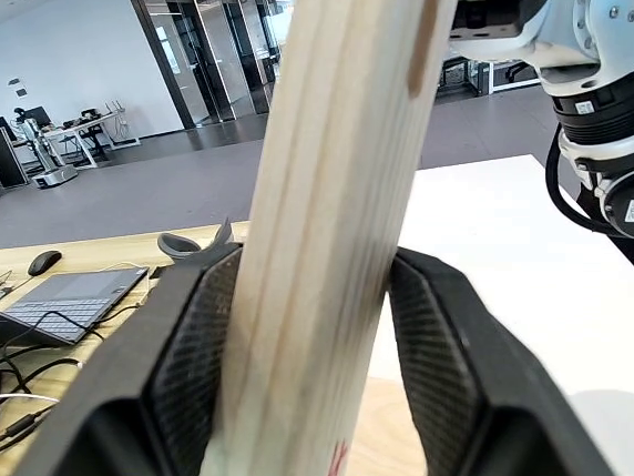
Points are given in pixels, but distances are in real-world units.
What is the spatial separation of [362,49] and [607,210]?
0.996 feet

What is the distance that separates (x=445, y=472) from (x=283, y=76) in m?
0.08

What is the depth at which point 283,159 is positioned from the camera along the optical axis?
68 millimetres

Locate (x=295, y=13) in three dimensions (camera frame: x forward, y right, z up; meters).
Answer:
(0.067, -0.004, 0.044)

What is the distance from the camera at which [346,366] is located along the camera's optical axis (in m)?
0.08

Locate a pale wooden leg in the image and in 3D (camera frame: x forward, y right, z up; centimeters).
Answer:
(334,214), at (6.6, 0.3, 0.5)

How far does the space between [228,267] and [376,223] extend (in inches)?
1.47

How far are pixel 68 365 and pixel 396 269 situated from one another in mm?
716

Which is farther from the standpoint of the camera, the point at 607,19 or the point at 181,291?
the point at 607,19

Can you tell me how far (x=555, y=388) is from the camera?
0.169 feet

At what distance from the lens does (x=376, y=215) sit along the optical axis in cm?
7.5

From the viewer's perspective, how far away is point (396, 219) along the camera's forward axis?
0.08 metres

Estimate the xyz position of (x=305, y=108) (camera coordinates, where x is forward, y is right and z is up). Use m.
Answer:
(0.066, -0.002, 0.025)

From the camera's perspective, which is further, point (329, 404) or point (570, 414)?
point (329, 404)

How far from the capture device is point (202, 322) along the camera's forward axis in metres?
0.07

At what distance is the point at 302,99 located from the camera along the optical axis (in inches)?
2.60

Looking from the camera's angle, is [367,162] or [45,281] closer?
[367,162]

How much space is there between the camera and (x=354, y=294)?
0.07 metres
